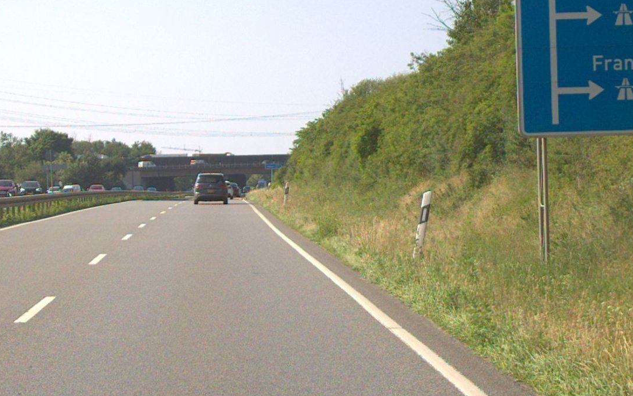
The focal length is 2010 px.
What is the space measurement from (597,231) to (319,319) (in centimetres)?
1146

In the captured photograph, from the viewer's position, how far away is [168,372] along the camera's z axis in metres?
14.8

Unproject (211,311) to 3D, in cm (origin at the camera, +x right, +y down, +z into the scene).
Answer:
(-111, 119, 2115)

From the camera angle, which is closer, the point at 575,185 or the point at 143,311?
the point at 143,311

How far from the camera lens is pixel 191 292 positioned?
2451 cm

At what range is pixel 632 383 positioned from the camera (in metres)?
11.9

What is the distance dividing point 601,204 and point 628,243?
6563mm

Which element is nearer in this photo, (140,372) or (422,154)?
(140,372)

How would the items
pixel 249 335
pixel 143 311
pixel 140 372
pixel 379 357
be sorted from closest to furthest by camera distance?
1. pixel 140 372
2. pixel 379 357
3. pixel 249 335
4. pixel 143 311

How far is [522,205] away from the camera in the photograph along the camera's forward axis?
40412mm

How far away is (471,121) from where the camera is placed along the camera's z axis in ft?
163

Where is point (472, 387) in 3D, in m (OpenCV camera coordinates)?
(1.07, 1.29, 13.85)

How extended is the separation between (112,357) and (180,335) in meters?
2.13

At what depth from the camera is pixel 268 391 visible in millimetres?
13574

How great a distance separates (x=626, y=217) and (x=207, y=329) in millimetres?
12213

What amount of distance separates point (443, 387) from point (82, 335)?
16.2ft

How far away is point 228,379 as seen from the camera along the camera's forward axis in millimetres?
14350

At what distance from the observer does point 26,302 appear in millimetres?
22358

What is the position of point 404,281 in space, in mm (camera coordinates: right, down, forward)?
(1063, 1009, 24416)

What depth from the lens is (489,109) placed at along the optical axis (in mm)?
49802

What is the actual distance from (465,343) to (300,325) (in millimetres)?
2326

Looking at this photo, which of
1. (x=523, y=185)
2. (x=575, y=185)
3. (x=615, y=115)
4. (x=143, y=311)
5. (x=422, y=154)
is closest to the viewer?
(x=143, y=311)

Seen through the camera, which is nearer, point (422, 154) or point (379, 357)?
point (379, 357)
